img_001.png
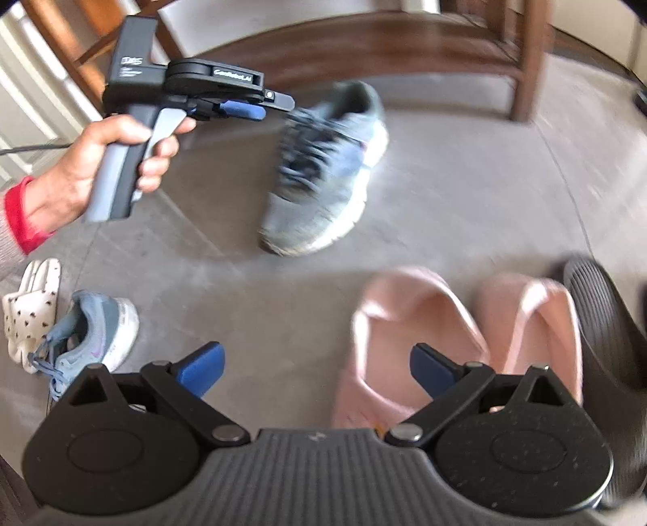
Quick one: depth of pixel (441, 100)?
~15.6 inches.
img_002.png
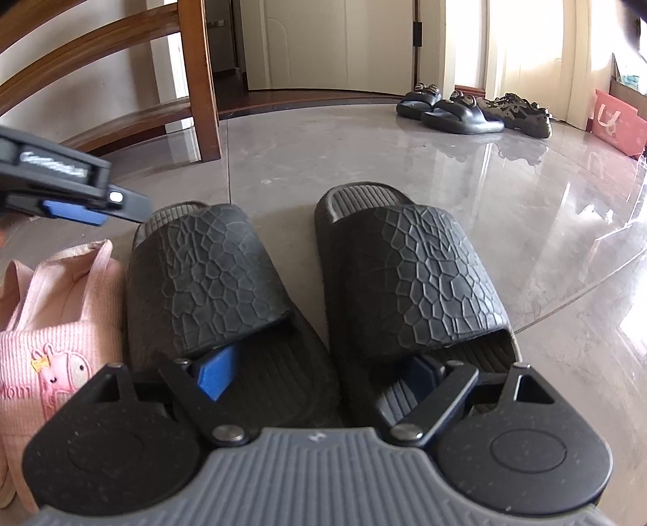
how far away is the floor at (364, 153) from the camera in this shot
~17.6 inches.
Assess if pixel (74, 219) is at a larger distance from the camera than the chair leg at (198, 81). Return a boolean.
False
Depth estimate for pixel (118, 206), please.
~5.4 inches.
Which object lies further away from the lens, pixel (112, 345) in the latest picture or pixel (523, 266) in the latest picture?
Pixel (523, 266) in the latest picture.
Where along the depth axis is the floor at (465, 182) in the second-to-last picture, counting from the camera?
~12.6 inches.
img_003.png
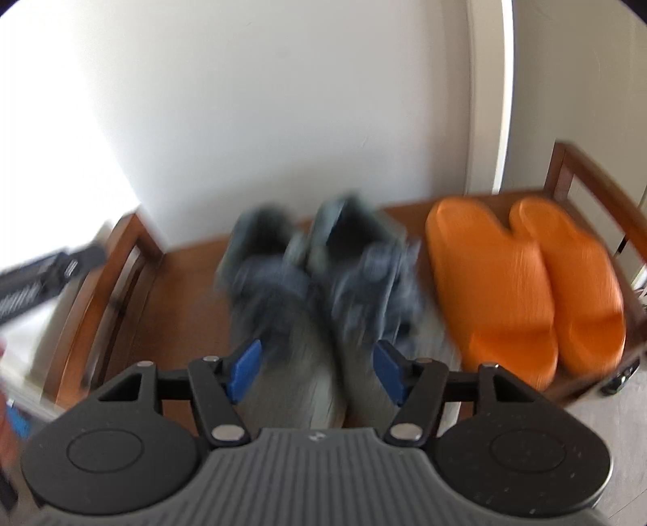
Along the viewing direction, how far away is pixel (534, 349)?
~9.5 inches.
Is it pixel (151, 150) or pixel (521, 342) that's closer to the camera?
Pixel (521, 342).
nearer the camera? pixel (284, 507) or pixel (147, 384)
Pixel (284, 507).
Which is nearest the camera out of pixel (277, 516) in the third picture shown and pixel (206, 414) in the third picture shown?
Pixel (277, 516) in the third picture shown.
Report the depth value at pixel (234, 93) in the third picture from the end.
~7.5 inches.
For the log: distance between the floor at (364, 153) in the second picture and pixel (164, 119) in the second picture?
~12.8 inches.
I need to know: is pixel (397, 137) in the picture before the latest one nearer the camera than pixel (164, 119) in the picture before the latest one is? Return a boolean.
False
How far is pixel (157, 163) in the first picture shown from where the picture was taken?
~7.3 inches.
